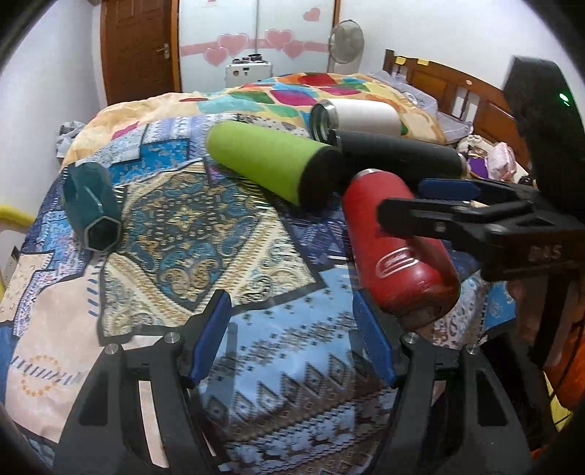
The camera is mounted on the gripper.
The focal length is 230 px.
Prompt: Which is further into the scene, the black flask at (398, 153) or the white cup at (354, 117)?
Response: white cup

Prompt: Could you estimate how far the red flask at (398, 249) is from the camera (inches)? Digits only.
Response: 4.3

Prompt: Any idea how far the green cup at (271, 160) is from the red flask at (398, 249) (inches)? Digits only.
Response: 5.3

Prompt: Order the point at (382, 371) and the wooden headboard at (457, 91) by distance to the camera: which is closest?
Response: point at (382, 371)

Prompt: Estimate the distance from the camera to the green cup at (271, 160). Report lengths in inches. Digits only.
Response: 7.7

